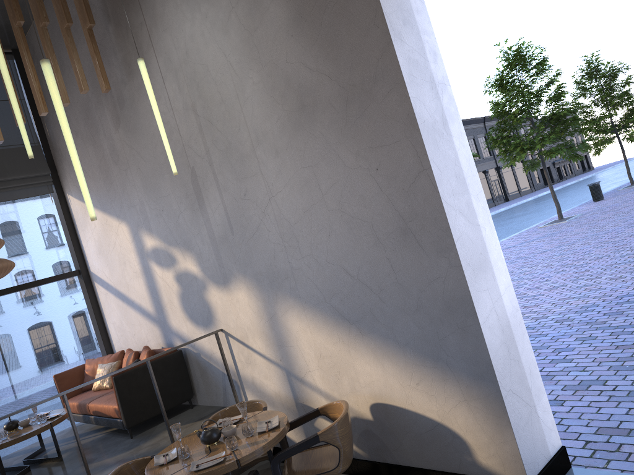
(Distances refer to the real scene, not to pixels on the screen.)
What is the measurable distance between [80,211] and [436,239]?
586cm

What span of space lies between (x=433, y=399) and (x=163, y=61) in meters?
3.94

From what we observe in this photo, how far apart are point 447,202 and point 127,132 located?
4124 millimetres

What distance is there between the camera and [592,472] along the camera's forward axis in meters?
3.59

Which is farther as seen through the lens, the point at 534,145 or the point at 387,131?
the point at 534,145

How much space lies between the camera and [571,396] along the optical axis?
4956 mm

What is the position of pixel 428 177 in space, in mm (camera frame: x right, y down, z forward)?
(699, -374, 3437)

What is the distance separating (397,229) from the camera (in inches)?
146

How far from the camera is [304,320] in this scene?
464 centimetres

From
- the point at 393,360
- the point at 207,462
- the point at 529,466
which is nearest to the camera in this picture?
the point at 529,466

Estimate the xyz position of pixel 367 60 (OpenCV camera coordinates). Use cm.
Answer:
(33, -115, 357)

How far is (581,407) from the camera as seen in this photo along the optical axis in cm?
468

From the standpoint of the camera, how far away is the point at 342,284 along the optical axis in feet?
13.8

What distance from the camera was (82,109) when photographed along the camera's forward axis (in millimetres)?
6875

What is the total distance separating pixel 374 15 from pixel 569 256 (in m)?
10.2

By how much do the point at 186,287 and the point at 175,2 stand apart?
9.41 feet

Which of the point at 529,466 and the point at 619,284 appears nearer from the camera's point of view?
the point at 529,466

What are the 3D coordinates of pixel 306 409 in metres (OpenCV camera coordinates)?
(-0.10, 1.54, 4.91)

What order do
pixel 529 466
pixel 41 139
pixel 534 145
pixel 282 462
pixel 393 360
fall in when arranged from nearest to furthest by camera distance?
pixel 529 466
pixel 393 360
pixel 282 462
pixel 41 139
pixel 534 145

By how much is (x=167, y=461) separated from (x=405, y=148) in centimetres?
281

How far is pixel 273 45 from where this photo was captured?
4.17 m

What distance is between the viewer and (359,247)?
400 centimetres

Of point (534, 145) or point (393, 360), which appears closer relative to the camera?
point (393, 360)
